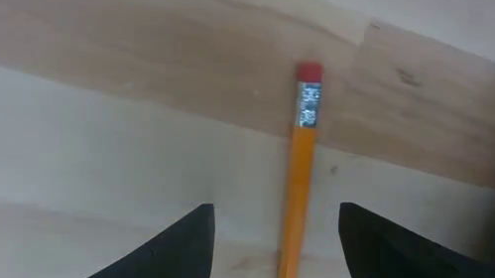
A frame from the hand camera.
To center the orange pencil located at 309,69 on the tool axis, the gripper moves 0.9 cm to the right and 4.7 cm up.
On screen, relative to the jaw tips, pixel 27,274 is lower.
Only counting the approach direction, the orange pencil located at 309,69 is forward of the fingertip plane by 0.6 cm.
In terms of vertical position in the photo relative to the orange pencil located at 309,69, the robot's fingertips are further down.
